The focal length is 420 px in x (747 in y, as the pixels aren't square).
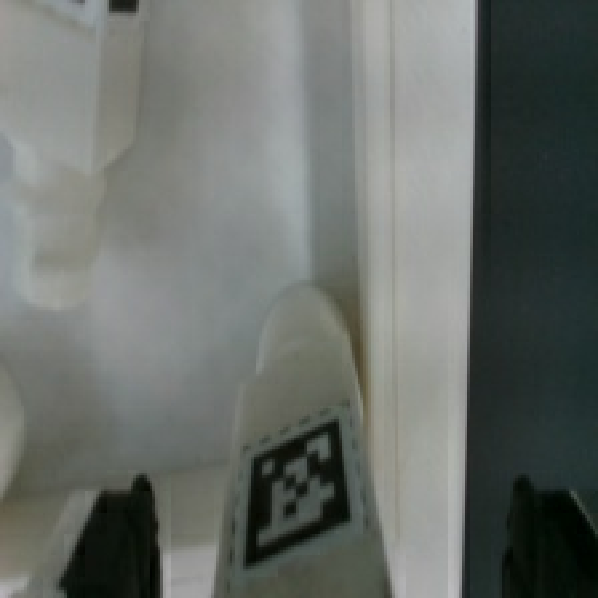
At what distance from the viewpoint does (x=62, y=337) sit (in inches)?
5.53

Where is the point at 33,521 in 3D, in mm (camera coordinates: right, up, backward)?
(-90, -43, -141)

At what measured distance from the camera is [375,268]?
0.11m

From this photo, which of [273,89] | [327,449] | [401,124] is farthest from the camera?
[273,89]

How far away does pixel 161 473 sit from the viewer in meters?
0.15

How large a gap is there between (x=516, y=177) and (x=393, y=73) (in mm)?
61

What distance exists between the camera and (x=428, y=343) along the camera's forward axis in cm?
11.9

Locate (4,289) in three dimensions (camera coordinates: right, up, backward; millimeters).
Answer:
(-97, 1, -137)

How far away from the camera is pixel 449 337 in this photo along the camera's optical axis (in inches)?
4.68

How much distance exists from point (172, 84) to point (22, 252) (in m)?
0.05

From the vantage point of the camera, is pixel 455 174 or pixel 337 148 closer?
pixel 455 174

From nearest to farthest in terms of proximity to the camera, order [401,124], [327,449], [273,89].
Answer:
[327,449]
[401,124]
[273,89]

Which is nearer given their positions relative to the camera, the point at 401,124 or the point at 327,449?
the point at 327,449

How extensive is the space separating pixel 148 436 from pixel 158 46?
0.242 feet

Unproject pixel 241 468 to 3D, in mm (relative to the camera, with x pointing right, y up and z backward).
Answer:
(-13, -21, -92)

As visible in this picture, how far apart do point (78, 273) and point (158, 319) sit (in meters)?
0.03

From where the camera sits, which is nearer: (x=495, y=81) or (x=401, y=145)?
(x=401, y=145)

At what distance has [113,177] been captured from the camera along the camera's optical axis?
0.13m

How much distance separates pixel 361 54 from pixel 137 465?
110 mm

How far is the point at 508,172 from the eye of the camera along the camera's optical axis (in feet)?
0.46

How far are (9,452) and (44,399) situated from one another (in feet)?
0.04

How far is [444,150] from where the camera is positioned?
0.11 metres

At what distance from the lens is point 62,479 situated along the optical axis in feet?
0.49
